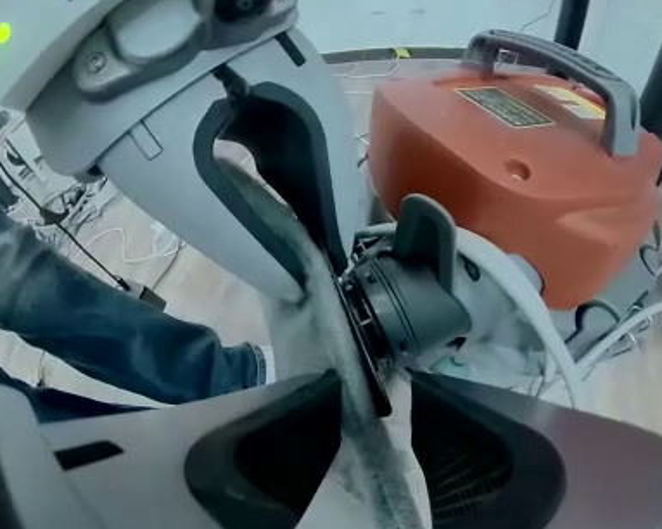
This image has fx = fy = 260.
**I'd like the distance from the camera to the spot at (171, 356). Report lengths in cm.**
The spot at (171, 356) sits about 36.9 cm away.

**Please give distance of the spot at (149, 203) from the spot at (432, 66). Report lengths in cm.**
Approximately 183.0 cm.

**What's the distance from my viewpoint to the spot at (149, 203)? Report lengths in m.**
Approximately 0.083 m.

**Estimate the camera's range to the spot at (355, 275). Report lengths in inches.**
Roughly 5.2 in from the viewpoint.

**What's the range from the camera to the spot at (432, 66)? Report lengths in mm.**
Roughly 1277 mm.

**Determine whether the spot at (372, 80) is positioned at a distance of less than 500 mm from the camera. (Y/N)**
N

